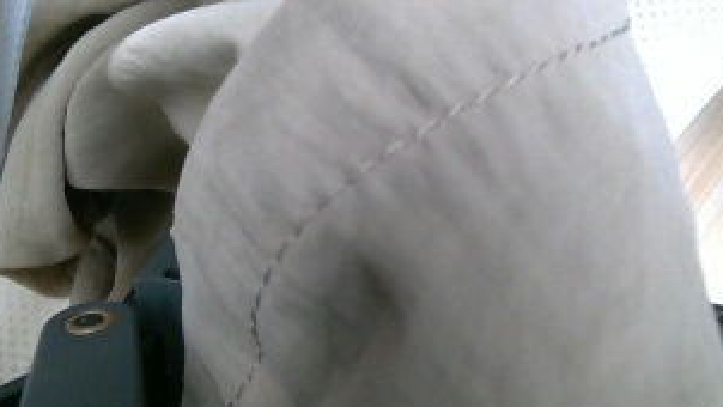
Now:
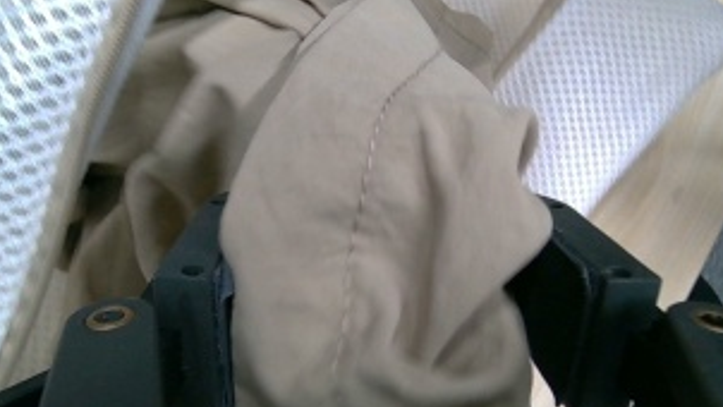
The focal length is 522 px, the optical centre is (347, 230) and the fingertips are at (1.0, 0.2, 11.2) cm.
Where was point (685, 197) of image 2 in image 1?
out of view
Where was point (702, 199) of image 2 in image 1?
out of view
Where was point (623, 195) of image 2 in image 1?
[709, 113]
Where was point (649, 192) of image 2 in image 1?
out of view
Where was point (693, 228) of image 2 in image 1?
out of view
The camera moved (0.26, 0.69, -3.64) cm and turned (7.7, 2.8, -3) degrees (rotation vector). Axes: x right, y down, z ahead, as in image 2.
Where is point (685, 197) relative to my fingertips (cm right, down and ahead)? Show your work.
In image 1: out of view, so can't triangulate
Depth ~ 29.2 cm
Right of the camera ~ 19.1 cm
Down from the camera ~ -1.9 cm
From the fingertips = (right, down, depth) - fingertips = (19.1, -1.9, 29.2) - (1.0, 0.2, 11.2) = (18.1, -2.1, 18.0) cm
Would closing now pinch that exact spot? no
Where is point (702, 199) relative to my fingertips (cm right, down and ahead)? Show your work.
In image 1: out of view, so can't triangulate
Depth ~ 29.4 cm
Right of the camera ~ 20.2 cm
Down from the camera ~ -1.7 cm
From the fingertips = (right, down, depth) - fingertips = (20.2, -1.7, 29.4) - (1.0, 0.2, 11.2) = (19.2, -1.9, 18.2) cm
Would closing now pinch that exact spot? no
